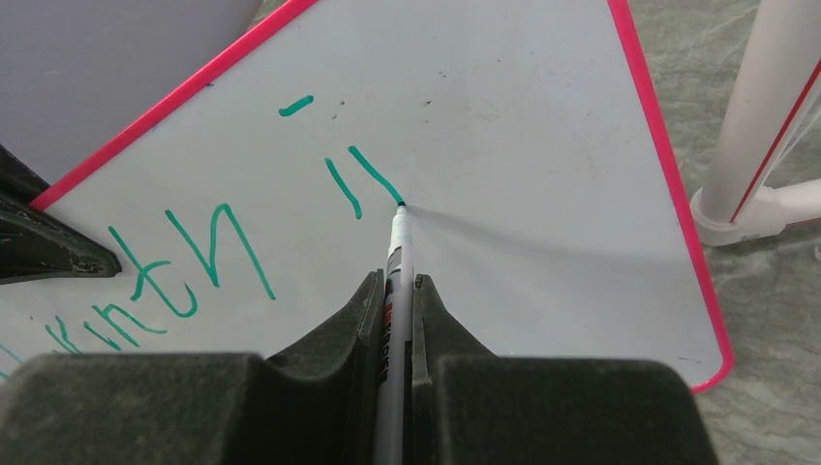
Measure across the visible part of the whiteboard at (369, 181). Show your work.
True size ~ 26.7 cm
Edge pixels: (75, 169), (684, 195)
Size in pixels = sqrt((684 - 75)**2 + (195 - 169)**2) = 610 px
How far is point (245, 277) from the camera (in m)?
0.217
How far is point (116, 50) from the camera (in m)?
0.593
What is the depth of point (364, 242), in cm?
20.1
